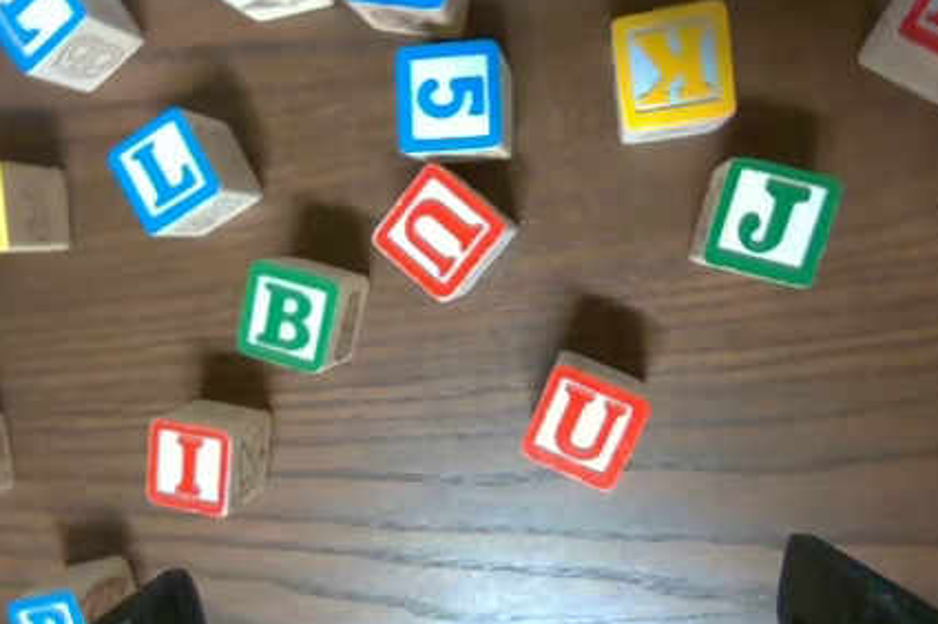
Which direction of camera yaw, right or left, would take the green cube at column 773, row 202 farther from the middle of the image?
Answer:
Left
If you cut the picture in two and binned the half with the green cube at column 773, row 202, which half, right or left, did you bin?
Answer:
Right
